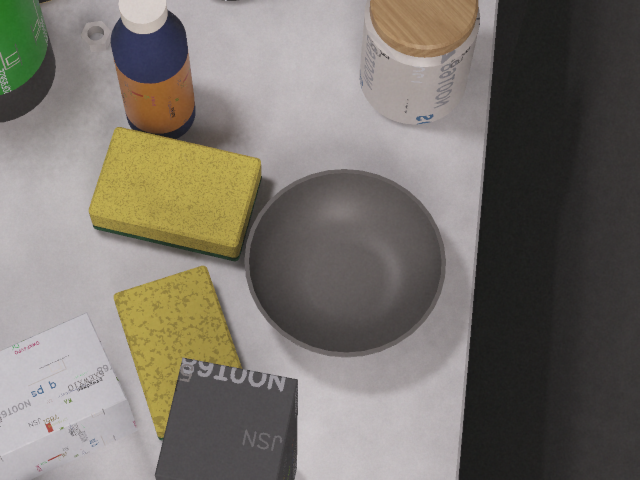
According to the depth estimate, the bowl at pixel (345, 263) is 1078 mm from the camera.
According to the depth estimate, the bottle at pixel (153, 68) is 1015 mm from the camera.
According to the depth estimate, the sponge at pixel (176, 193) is 1068 mm from the camera.
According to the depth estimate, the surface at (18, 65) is 1062 mm from the camera.
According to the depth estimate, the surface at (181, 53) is 1022 mm from the camera.
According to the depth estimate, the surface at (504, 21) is 2141 mm from the camera.
